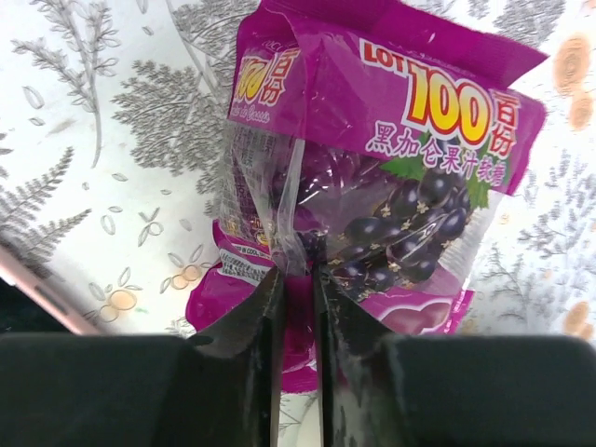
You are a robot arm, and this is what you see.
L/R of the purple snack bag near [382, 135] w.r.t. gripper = Right
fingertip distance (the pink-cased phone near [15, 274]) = 120 millimeters
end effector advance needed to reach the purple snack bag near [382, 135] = 19 millimeters
